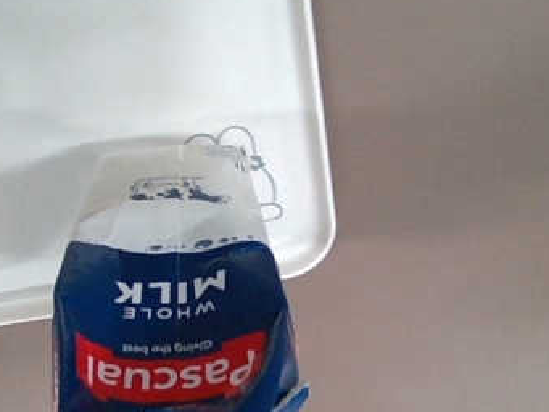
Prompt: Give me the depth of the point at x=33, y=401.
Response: 0.441 meters

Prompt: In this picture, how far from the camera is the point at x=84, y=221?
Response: 0.181 meters

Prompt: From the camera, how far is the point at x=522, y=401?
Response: 0.470 meters

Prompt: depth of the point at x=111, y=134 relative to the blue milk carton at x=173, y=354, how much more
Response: 0.209 meters

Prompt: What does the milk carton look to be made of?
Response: It looks like coated paperboard.

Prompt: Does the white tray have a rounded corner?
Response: Yes, its visible corner is rounded.

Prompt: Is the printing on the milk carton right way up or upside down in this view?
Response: The printing is upside down.

